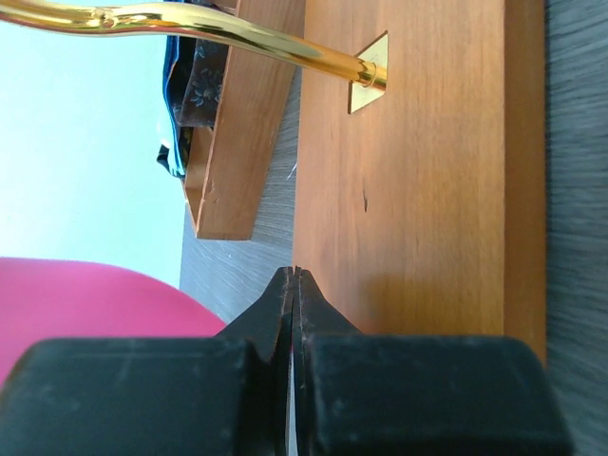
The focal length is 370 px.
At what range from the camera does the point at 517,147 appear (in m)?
0.097

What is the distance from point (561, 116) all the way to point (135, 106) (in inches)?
26.35

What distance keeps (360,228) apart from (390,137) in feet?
0.120

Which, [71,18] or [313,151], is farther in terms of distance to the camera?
[313,151]

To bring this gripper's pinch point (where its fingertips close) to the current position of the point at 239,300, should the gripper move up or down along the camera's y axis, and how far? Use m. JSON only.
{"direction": "down", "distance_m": 0.046}

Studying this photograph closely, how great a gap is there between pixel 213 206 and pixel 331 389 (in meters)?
0.283

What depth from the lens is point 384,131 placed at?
0.139m

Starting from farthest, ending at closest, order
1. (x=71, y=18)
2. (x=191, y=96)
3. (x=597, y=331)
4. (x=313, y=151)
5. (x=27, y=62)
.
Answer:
(x=27, y=62), (x=191, y=96), (x=313, y=151), (x=71, y=18), (x=597, y=331)

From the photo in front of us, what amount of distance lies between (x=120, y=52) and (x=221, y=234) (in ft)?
1.597

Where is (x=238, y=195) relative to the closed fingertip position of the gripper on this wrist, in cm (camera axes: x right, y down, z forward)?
(-4.7, -4.8, 15.6)

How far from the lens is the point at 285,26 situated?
0.249 meters

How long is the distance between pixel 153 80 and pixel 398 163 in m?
0.638

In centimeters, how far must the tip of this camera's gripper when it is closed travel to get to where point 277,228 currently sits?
13.3

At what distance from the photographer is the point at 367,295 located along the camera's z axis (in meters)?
0.143

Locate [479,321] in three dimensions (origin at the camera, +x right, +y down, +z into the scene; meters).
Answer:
(0.048, 0.024, 0.100)

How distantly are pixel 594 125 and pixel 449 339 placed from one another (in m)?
0.096

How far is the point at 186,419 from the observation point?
30mm

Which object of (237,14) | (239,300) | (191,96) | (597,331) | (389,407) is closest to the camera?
(389,407)

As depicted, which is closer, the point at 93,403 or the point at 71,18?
the point at 93,403

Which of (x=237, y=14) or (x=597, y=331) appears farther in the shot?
(x=237, y=14)

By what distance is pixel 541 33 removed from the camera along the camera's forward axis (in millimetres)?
104

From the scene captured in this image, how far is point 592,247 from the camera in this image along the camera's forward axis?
95mm

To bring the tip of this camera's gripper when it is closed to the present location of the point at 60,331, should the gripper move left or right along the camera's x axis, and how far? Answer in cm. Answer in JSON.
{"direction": "left", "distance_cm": 7.9}

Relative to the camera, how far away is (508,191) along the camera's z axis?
0.310 feet

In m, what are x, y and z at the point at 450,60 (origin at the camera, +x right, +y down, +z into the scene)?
(0.046, -0.052, 0.112)

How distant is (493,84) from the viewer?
0.099 m

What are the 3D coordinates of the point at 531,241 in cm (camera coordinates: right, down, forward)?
(6.2, 0.3, 9.9)
